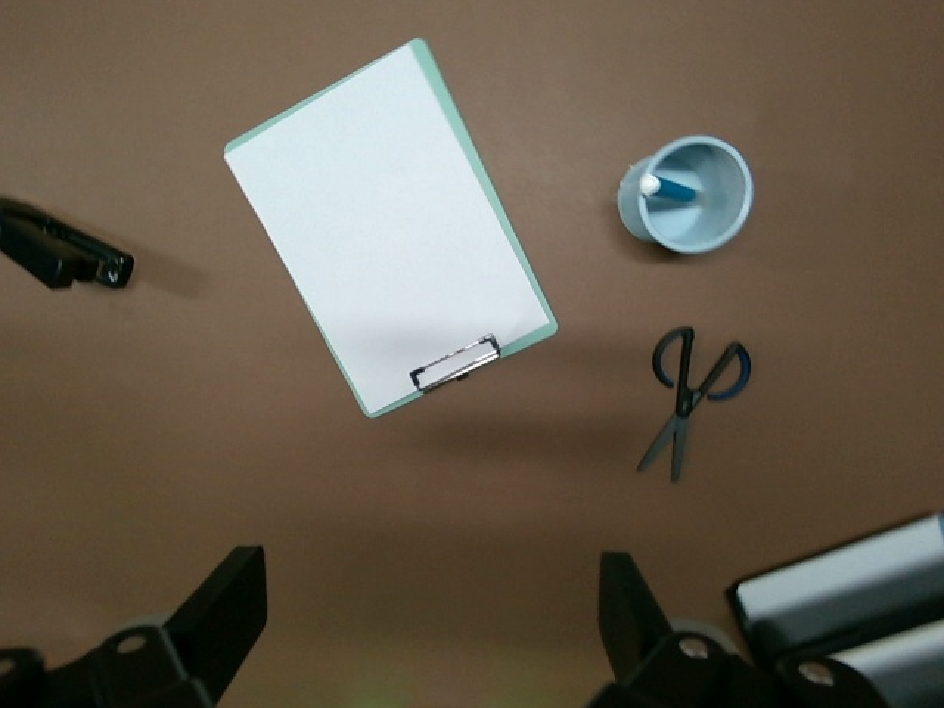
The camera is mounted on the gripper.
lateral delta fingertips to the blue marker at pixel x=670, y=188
17.7 centimetres to the right
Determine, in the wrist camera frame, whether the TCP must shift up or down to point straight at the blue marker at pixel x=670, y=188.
Up
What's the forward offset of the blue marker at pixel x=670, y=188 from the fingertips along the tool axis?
33.2 centimetres
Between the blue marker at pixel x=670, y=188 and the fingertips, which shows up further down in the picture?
The fingertips
